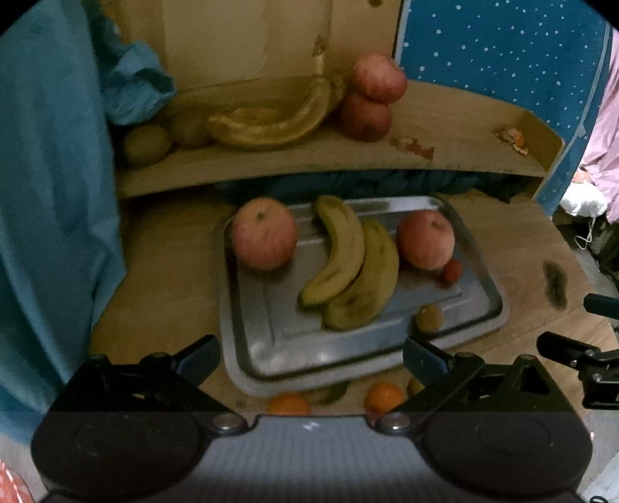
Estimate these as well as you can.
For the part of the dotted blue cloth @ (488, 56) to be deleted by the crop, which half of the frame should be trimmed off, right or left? right
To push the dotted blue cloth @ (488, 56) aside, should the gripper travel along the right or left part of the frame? right
